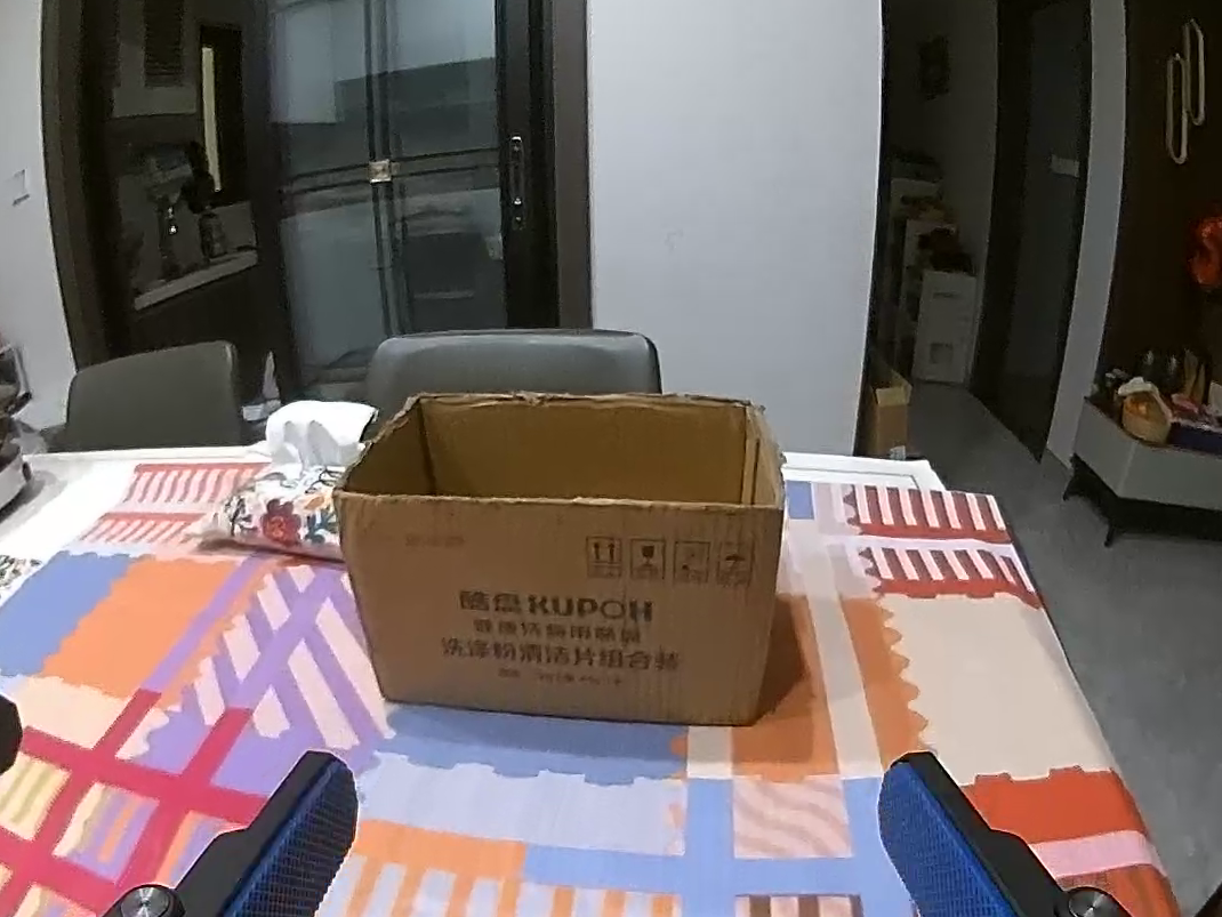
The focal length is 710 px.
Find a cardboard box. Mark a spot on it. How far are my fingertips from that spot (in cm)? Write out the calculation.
Where the fingertips would meet: at (624, 749), depth: about 12.9 cm
Cardboard box: at (563, 569), depth: about 35.5 cm
Forward = object depth - fingertip depth = 35.5 - 12.9 = 22.6 cm
Right of the fingertips: about -2.9 cm
Down from the fingertips: about -2.9 cm
Distance = sqrt(forward^2 + right^2 + down^2) = sqrt(22.6^2 + (-2.9)^2 + (-2.9)^2) = 23.0 cm
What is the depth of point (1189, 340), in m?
1.873
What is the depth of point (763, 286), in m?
1.388
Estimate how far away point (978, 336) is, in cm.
318.5
